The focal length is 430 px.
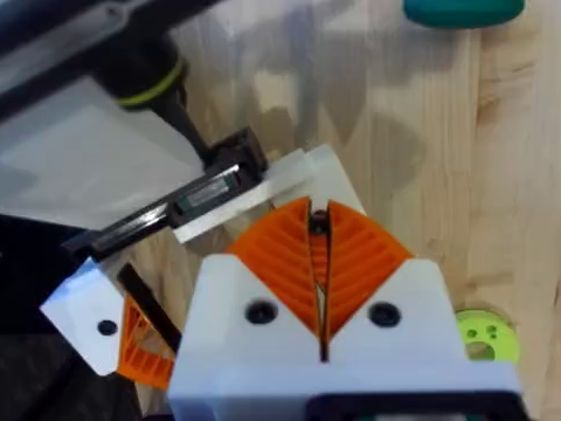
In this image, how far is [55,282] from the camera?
4.988ft

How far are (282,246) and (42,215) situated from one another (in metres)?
0.089

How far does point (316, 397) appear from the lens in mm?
105

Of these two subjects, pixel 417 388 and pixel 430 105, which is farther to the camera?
pixel 430 105

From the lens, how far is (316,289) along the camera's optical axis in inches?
6.10

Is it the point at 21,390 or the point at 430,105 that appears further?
the point at 21,390

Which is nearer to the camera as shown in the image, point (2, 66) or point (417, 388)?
point (2, 66)

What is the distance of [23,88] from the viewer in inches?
3.33

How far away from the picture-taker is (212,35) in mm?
360

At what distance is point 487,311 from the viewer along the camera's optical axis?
1.365ft

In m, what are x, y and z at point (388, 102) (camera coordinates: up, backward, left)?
(0.094, -0.364, -0.094)

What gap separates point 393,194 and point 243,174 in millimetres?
227

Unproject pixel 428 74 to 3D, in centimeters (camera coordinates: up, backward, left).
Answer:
(11.6, -35.4, -12.6)

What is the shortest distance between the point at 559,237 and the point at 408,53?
22.8 centimetres

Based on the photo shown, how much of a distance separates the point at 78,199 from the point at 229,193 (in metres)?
0.064

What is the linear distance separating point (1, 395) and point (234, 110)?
187.2 centimetres

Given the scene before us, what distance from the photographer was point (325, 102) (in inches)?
14.54

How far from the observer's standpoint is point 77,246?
0.206m

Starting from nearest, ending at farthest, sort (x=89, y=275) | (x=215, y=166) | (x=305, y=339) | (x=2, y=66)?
(x=2, y=66), (x=305, y=339), (x=215, y=166), (x=89, y=275)

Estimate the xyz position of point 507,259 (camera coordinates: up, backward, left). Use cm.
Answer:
(-4.7, -40.3, -22.2)

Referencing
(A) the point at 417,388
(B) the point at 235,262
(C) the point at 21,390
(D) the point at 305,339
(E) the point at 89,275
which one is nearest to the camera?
(A) the point at 417,388

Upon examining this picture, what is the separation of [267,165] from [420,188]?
0.219 meters

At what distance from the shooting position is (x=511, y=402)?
0.337 ft
